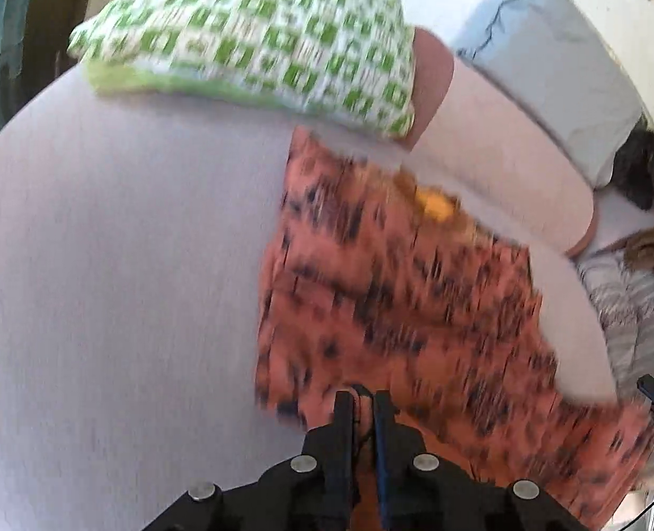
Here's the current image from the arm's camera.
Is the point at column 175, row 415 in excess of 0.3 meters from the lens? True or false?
False.
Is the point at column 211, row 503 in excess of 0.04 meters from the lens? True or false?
True.
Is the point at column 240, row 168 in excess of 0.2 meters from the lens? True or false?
True.
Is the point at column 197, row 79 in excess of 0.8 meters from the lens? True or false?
False.
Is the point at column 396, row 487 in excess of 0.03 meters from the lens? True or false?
True.
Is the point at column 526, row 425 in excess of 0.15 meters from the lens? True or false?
True.
